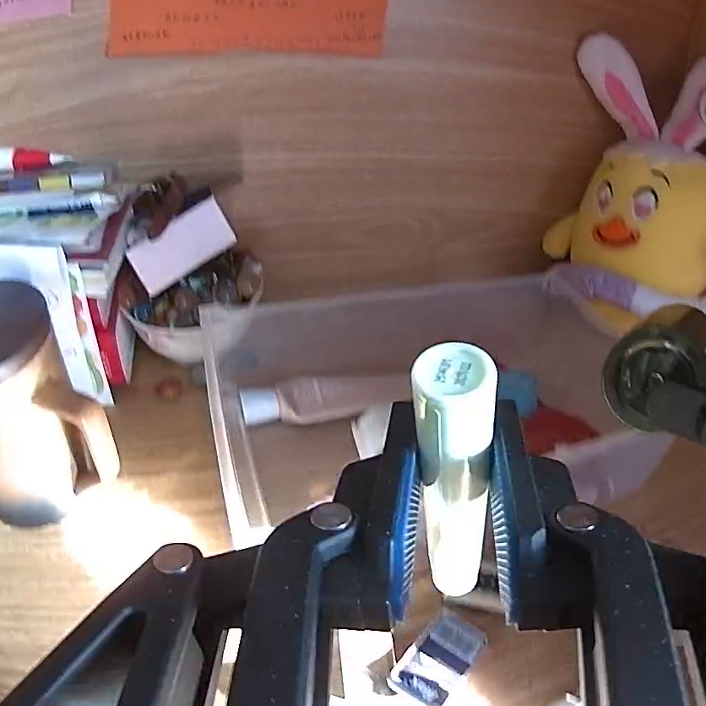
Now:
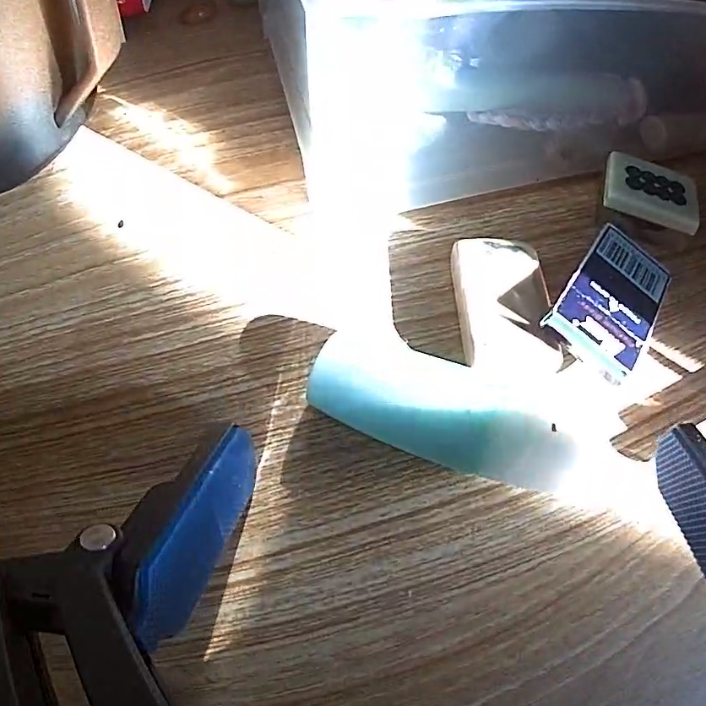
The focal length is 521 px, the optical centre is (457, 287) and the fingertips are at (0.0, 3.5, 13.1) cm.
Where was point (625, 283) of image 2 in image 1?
[447, 654]
